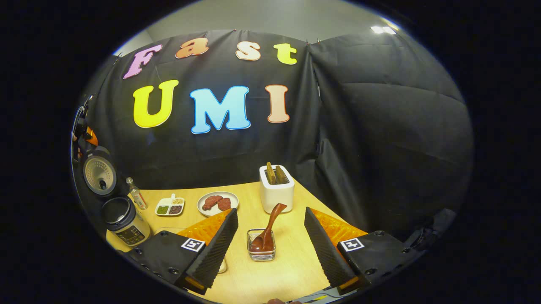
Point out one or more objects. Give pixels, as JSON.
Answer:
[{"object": "clear chopstick holder", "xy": [261, 250]}]

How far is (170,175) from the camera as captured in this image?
66.0 centimetres

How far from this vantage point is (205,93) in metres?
0.642

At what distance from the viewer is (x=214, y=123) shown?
0.715 meters

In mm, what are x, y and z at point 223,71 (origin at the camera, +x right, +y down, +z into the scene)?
(-301, -597, 644)

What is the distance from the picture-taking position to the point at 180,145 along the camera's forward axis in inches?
25.87

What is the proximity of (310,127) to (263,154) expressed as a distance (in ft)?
1.423

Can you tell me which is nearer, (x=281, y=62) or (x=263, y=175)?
(x=263, y=175)

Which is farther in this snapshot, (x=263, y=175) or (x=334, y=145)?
(x=334, y=145)

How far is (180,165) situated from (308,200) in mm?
758

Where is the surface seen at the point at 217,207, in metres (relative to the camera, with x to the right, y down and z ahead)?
(-0.244, 0.267, 0.530)

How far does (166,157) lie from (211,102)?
46.4 cm

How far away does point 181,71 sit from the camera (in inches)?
20.42

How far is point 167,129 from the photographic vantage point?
0.596 m

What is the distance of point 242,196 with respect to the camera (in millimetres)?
650

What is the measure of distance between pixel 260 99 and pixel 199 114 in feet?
1.322

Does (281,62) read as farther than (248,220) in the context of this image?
Yes

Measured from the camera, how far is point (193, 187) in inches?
29.04
